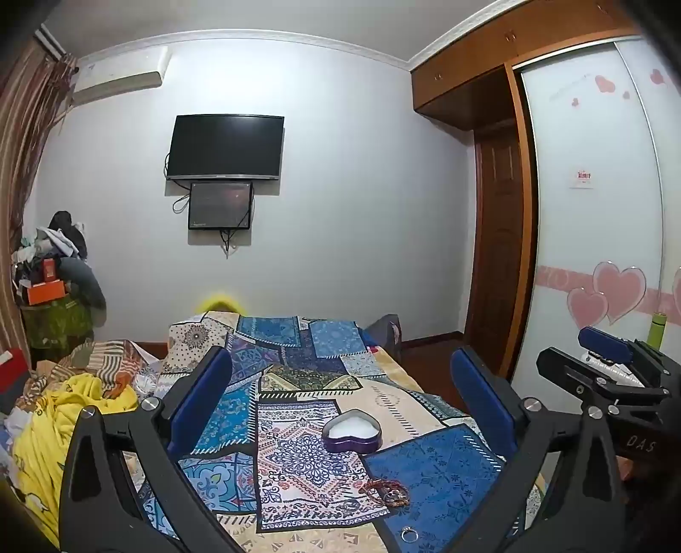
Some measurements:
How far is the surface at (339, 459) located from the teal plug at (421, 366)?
not found

I'd like the distance from the camera to the surface at (539, 174).
38.8 inches

Can the camera see the beads right now?
yes

